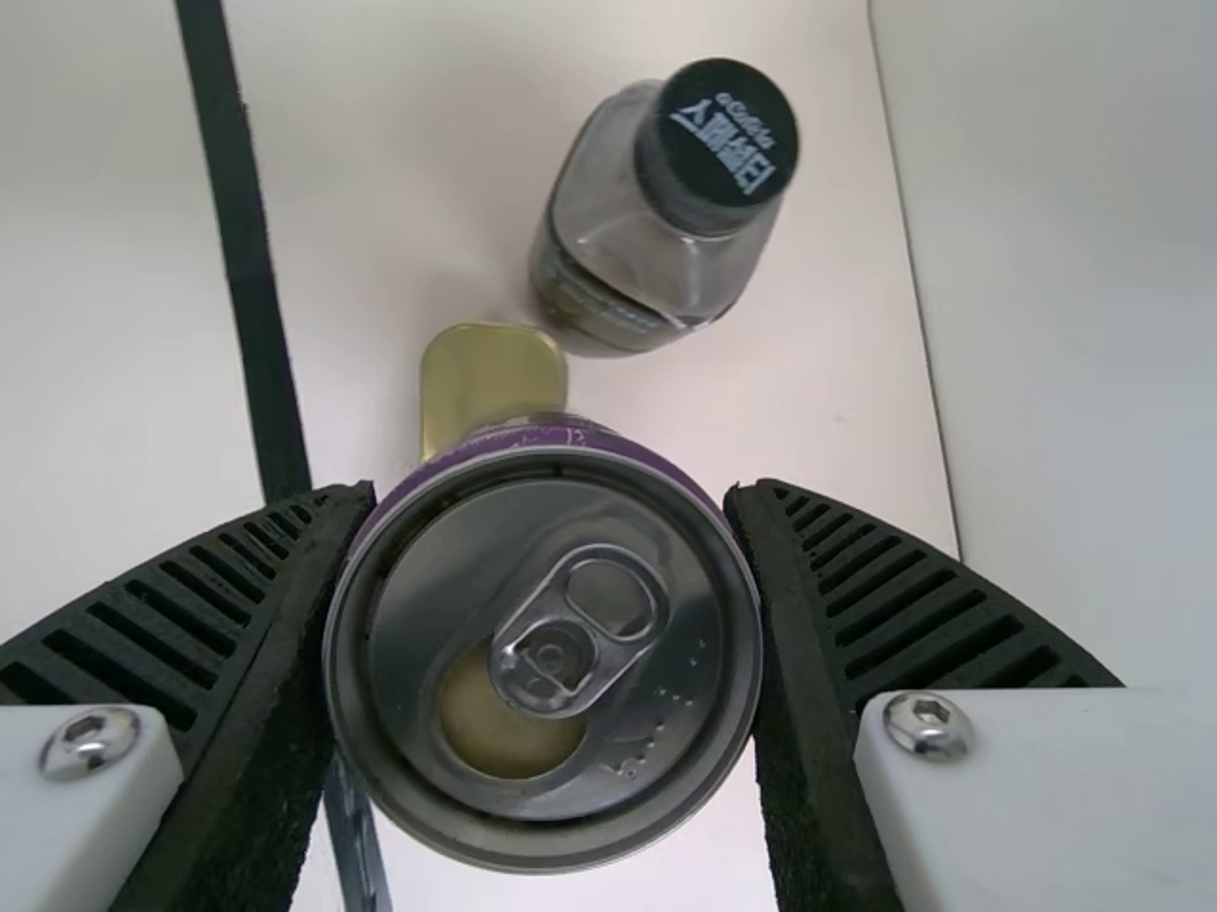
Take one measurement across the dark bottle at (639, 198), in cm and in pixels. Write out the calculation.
Physical size ≈ 6.2 cm
Edge pixels: (564, 168), (762, 247)
Size in pixels = sqrt((762 - 564)^2 + (247 - 168)^2) = 213 px
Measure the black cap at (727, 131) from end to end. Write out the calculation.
Physical size ≈ 4.2 cm
Edge pixels: (674, 225), (760, 73)
Size in pixels = sqrt((760 - 674)^2 + (225 - 73)^2) = 175 px
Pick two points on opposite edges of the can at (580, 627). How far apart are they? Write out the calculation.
Physical size ≈ 5.5 cm
Edge pixels: (350, 763), (732, 538)
Size in pixels = sqrt((732 - 350)^2 + (763 - 538)^2) = 443 px
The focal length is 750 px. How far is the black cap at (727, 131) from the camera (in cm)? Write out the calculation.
Distance from the camera = focal length * physical size / size in pixels = 750 * 4.2 / 175 = 18.0 cm
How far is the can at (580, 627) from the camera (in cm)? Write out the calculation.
Distance from the camera = focal length * physical size / size in pixels = 750 * 5.5 / 443 = 9.3 cm
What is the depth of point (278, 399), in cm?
31.0
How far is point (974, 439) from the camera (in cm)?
36.3
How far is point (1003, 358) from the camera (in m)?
0.34
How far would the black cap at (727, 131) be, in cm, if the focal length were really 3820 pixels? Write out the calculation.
Distance from the camera = focal length * physical size / size in pixels = 3820 * 4.2 / 175 = 91.7 cm
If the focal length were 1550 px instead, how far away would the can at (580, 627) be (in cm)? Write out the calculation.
Distance from the camera = focal length * physical size / size in pixels = 1550 * 5.5 / 443 = 19.2 cm
